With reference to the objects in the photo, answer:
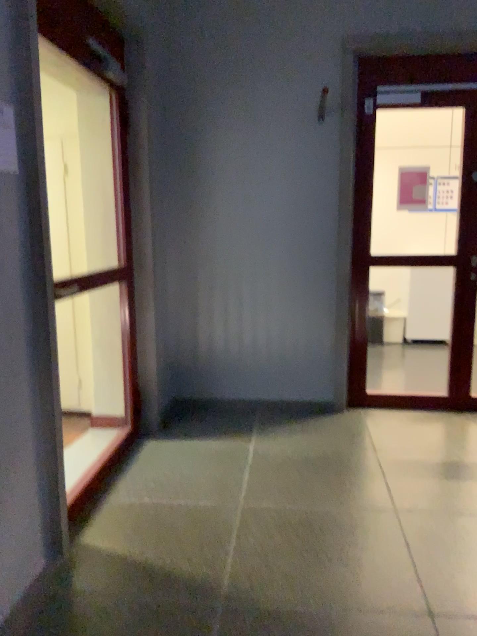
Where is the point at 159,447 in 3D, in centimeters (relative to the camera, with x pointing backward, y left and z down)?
(-315, 46, 81)

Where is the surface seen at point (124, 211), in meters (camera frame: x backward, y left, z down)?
(-3.19, 0.68, -0.60)

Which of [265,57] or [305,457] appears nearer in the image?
[305,457]

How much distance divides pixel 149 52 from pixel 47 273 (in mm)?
2226

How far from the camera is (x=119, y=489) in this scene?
2656mm

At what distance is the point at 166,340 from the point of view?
3893 millimetres

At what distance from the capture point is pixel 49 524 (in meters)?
2.04

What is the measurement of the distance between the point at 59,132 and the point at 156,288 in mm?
1198

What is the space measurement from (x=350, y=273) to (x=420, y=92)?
1.26 m

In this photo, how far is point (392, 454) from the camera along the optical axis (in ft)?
9.92

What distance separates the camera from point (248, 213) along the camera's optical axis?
366 cm

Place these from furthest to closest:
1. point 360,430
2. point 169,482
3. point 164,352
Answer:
point 164,352 > point 360,430 > point 169,482

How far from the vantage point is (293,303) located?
12.2 feet

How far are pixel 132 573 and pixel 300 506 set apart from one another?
0.85 m

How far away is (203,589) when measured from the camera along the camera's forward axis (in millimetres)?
1934

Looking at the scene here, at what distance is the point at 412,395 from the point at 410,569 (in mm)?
2040

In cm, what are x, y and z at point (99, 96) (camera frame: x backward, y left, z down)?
(-319, 83, -128)

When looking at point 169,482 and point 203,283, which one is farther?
point 203,283

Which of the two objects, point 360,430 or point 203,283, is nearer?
point 360,430

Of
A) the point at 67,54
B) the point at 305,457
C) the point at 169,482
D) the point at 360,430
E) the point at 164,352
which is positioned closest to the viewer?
the point at 67,54

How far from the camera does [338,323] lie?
12.2ft

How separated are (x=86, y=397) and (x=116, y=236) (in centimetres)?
113

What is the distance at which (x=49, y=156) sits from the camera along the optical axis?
347 cm
